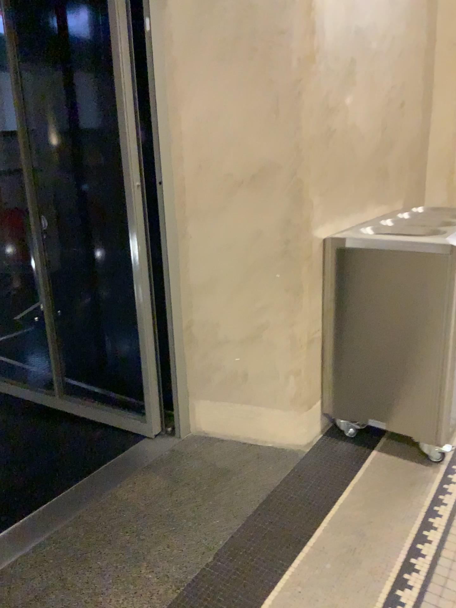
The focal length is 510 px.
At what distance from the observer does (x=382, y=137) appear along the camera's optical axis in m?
2.70

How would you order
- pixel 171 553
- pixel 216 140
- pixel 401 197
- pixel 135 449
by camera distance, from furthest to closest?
pixel 401 197 > pixel 135 449 > pixel 216 140 > pixel 171 553

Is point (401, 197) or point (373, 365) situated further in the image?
point (401, 197)

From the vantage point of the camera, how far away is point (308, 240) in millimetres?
2156

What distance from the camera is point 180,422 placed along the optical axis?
262 cm

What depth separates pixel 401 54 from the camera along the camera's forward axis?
275 cm

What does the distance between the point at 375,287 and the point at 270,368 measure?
1.98ft

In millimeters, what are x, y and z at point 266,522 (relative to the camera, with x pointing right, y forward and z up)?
(149, 1937, -863)

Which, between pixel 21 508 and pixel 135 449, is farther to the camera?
pixel 135 449

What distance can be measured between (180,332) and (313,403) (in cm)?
72

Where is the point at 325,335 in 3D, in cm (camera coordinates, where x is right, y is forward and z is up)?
(45, 232, -17)

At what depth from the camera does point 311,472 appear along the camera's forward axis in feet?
7.30

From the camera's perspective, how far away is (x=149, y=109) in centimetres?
219

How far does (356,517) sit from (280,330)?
0.82 m

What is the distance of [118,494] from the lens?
2.14 m

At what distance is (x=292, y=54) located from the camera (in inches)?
76.9

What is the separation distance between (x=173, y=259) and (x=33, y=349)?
5.21 ft

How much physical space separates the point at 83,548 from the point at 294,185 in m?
1.62

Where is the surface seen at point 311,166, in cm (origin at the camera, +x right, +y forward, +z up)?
(35, 208, 54)

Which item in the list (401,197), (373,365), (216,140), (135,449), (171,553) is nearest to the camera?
(171,553)

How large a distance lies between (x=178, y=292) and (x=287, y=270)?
1.76 ft

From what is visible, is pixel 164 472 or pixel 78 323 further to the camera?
pixel 78 323

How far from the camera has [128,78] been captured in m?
2.11
